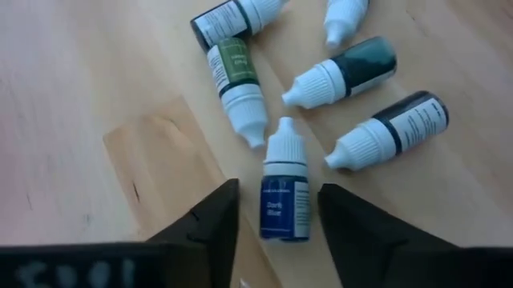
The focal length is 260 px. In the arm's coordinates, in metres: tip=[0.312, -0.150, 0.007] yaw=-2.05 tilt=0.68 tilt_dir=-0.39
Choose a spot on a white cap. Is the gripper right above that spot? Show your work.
White cap: pixel (243, 98)
Spot straight below the gripper: (282, 191)
Gap right in the image ≈ -0.014 m
Gap up in the image ≈ 0.034 m
Image right, in the arm's axes = (cos(yaw), sin(yaw)) = (cos(-2.05), sin(-2.05)) = (-0.461, -0.887)
Image up, in the arm's axes = (-sin(yaw), cos(yaw)) = (0.887, -0.461)
Move = gap right × image right + gap up × image up = -0.014 × (-0.461, -0.887) + 0.034 × (0.887, -0.461) = (0.037, -0.003) m
Goal = tip + move = (0.312, -0.150) + (0.037, -0.003) = (0.349, -0.153) m
Distance to move = √(0.037² + (-0.003)²) = 0.037 m
Lined up (within 0.02 m)? 0.037 ≥ 0.02, so no
